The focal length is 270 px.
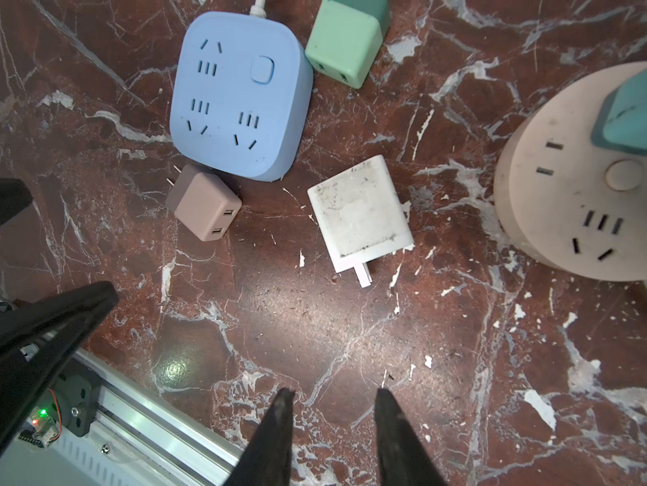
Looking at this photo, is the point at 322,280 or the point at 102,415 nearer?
the point at 322,280

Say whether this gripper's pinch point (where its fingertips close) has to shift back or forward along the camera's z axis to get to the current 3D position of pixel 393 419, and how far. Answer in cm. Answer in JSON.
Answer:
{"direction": "back", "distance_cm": 1.9}

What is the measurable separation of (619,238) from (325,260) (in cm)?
17.0

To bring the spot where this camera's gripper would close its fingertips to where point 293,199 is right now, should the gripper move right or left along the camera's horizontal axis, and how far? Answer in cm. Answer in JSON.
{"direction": "left", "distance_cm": 2.5}

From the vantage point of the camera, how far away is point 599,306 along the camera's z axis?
0.163 metres

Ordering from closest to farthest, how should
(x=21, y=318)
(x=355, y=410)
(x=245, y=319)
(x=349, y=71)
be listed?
(x=21, y=318) < (x=349, y=71) < (x=355, y=410) < (x=245, y=319)

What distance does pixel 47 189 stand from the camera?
0.307 meters

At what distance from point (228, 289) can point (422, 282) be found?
0.164 meters

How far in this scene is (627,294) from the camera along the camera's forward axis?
158 mm

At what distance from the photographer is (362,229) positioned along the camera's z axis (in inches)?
6.79

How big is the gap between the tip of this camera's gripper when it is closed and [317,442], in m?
0.172

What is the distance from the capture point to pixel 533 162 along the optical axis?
14.4 centimetres

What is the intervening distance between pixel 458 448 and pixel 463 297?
10.5cm

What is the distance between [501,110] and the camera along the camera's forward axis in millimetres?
171

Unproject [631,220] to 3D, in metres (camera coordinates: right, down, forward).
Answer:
(0.155, -0.011, 0.133)

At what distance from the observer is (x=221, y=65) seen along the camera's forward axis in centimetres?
19.5

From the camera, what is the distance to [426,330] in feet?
0.642

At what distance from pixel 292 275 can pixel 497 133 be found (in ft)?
0.565

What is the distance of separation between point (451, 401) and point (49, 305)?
9.27 inches

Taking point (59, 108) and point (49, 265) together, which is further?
point (49, 265)

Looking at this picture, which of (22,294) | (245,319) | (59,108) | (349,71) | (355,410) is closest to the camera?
(349,71)

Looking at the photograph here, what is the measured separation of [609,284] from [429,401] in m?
0.134

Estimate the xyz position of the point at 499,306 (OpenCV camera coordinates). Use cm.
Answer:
(11.8, 4.0, 18.0)

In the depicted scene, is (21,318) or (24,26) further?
(24,26)

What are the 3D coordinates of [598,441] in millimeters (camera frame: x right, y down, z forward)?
(176, 118, 169)

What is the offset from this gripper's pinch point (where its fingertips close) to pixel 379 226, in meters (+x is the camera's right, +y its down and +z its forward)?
(0.033, -0.061, 0.075)

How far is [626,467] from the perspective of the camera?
0.165 m
